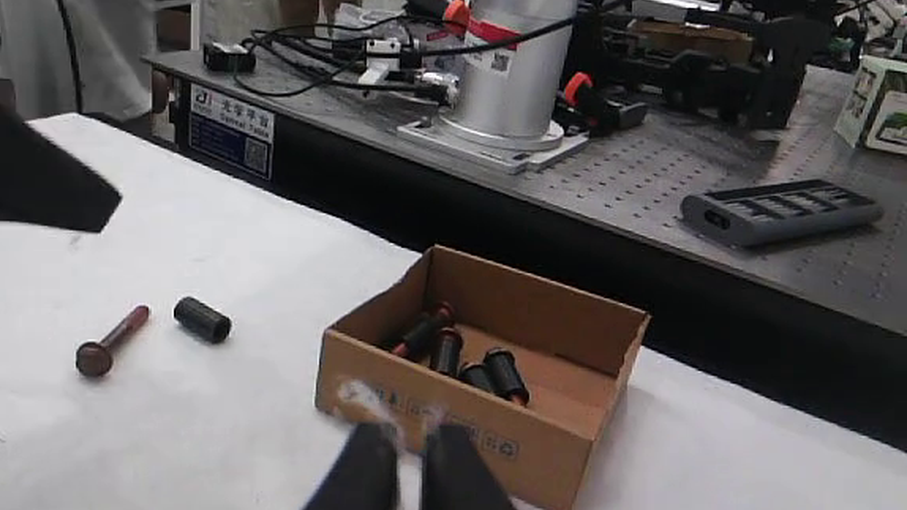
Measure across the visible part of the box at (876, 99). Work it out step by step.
Real size: about 10.0 cm
Opposite edges: (869, 147), (884, 58)
Size in pixels = sqrt((884 - 869)^2 + (147 - 58)^2) = 90 px
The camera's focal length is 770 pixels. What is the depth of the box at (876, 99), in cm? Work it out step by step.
Distance from the camera = focal length * real size / size in pixels = 770 * 10.0 / 90 = 85.6 cm
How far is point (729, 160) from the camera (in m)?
0.79
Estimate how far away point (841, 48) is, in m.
1.37
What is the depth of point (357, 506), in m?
0.10
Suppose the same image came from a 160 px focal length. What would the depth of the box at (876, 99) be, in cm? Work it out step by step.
Distance from the camera = focal length * real size / size in pixels = 160 * 10.0 / 90 = 17.8 cm
